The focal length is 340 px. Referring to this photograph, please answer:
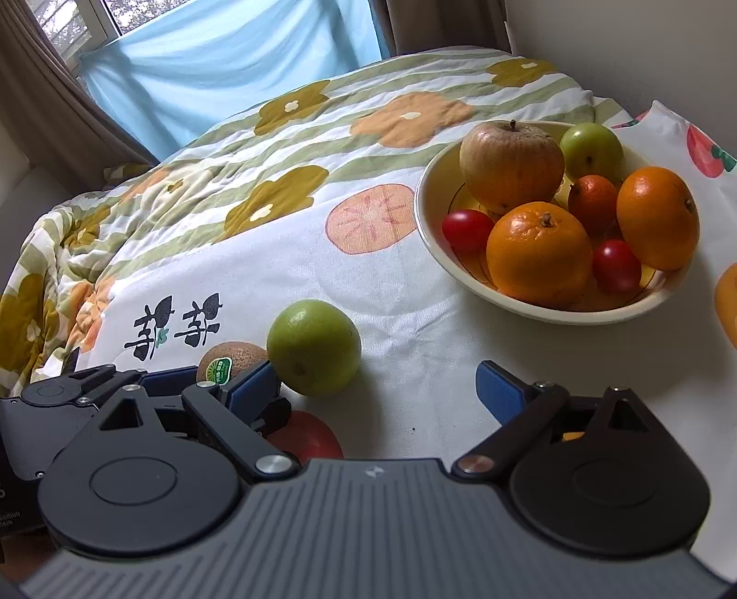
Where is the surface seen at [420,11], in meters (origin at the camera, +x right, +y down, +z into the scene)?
(0.189, -1.073, 1.026)

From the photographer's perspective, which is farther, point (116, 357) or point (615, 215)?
point (116, 357)

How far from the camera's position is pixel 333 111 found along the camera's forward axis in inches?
35.07

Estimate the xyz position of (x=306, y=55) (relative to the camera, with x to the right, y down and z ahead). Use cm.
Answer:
(-28.8, -99.3, 122.6)

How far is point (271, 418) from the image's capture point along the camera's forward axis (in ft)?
0.60

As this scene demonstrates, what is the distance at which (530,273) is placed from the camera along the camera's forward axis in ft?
0.52

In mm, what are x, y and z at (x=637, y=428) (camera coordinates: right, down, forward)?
(68, 37, 63)

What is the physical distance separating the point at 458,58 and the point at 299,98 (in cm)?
54.7

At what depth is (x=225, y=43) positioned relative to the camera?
1092 millimetres

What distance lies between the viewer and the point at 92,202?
1047mm

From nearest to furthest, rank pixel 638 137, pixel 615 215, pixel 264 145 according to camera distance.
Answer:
pixel 615 215 → pixel 638 137 → pixel 264 145

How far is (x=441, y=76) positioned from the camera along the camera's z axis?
85.7 centimetres

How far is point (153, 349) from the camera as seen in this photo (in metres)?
0.26

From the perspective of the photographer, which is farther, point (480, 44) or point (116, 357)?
point (480, 44)

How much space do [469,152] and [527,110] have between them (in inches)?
23.77

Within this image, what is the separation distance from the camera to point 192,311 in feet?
0.91

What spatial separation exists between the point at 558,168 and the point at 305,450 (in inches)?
9.18

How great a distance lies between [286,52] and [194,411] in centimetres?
155.8

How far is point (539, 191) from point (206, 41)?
1.53 metres

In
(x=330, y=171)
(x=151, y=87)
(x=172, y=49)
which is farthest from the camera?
(x=151, y=87)

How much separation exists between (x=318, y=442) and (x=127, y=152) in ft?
5.62

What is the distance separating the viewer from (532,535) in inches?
1.47

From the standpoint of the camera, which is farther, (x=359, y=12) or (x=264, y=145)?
(x=359, y=12)
